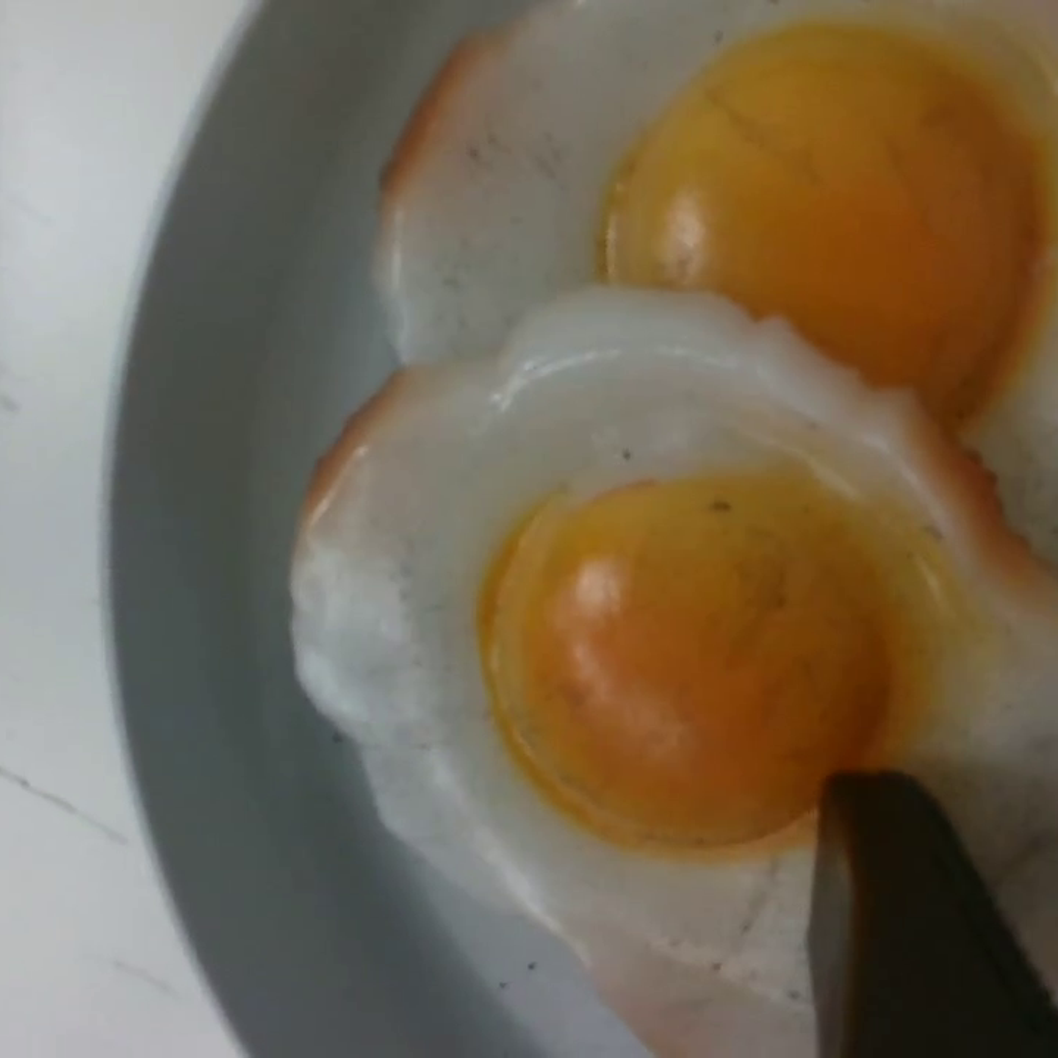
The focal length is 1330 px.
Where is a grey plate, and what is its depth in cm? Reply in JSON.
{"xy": [365, 964], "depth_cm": 15.2}
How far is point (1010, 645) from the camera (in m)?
0.112
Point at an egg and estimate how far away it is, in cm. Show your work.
Pixel: (672, 592)
Endpoints: (549, 928), (953, 445)
Size in the image = √((953 - 549)² + (928 - 445)²) = 630 px
True size ≈ 6.0 cm
Depth = focal length × true size / size in the image = 1330 × 6.0 / 630 = 12.7 cm
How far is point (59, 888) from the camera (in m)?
0.167
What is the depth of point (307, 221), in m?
0.129
